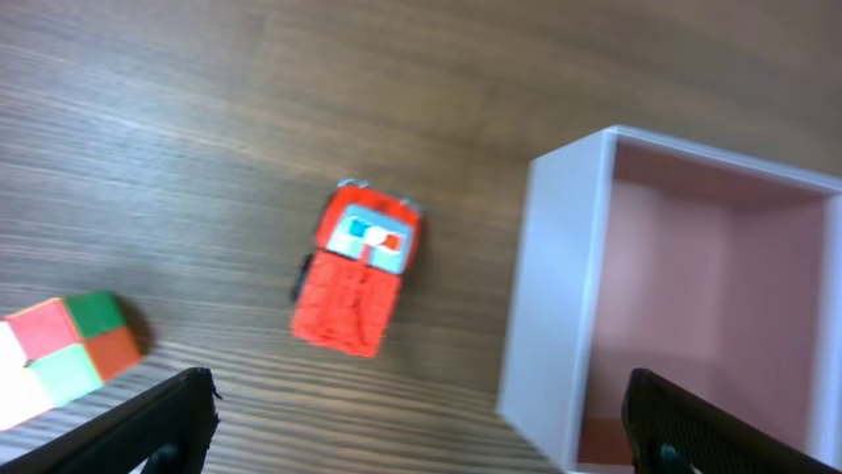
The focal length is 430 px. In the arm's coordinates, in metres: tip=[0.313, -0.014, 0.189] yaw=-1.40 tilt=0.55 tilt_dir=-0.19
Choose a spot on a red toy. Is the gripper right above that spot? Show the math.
Red toy: pixel (346, 289)
Spot straight below the gripper: (364, 315)
Error right in the picture: about -0.010 m
Error up in the picture: about 0.014 m
Picture right, in the arm's axes = (cos(yaw), sin(yaw)) = (cos(-1.40), sin(-1.40)) = (0.170, -0.985)
Picture up, in the arm's axes = (-sin(yaw), cos(yaw)) = (0.985, 0.170)
Move = error right * picture right + error up * picture up = -0.010 * (0.170, -0.985) + 0.014 * (0.985, 0.170) = (0.012, 0.012) m
New position = tip + move = (0.313, -0.014) + (0.012, 0.012) = (0.325, -0.002) m
Length of the move = sqrt(0.012^2 + 0.012^2) = 0.017 m
Lined up (within 0.02 m)? 0.017 < 0.02, so yes
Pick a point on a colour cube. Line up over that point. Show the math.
Colour cube: pixel (69, 348)
Spot straight below the gripper: (364, 315)
Error right in the picture: about -0.146 m
Error up in the picture: about -0.017 m
Picture right, in the arm's axes = (cos(yaw), sin(yaw)) = (cos(-1.40), sin(-1.40)) = (0.170, -0.985)
Picture up, in the arm's axes = (-sin(yaw), cos(yaw)) = (0.985, 0.170)
Move = error right * picture right + error up * picture up = -0.146 * (0.170, -0.985) + (-0.017) * (0.985, 0.170) = (-0.042, 0.141) m
New position = tip + move = (0.313, -0.014) + (-0.042, 0.141) = (0.271, 0.127) m
Length of the move = sqrt((-0.042)^2 + 0.141^2) = 0.147 m
Lined up before moving (within 0.02 m)? 0.147 >= 0.02, so no
